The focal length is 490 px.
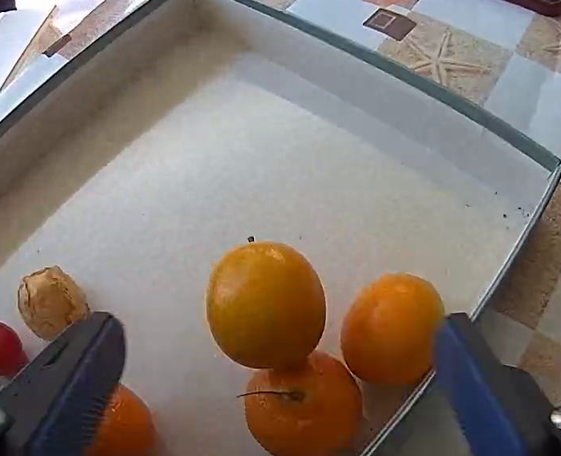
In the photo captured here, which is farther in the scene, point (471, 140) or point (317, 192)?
point (317, 192)

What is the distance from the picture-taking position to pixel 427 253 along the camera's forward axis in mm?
180

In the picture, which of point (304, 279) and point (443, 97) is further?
point (443, 97)

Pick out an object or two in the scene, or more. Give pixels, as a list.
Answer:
- white tray (538, 194)

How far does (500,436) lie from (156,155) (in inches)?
7.37

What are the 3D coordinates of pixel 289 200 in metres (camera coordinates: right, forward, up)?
(0.004, 0.200, 0.011)

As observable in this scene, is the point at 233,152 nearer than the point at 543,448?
No

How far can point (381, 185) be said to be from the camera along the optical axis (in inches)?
7.73

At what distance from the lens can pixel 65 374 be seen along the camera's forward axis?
8.2 centimetres

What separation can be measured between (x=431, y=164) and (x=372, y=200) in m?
0.03

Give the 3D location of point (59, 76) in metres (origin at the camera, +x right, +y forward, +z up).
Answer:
(-0.107, 0.213, 0.072)

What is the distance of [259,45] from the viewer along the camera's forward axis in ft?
0.77

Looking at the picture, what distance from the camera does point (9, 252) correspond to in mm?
206

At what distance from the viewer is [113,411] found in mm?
141

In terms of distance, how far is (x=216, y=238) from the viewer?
196 mm

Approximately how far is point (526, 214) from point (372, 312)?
0.09m

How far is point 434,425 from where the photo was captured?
6.00 inches

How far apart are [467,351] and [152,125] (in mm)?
184
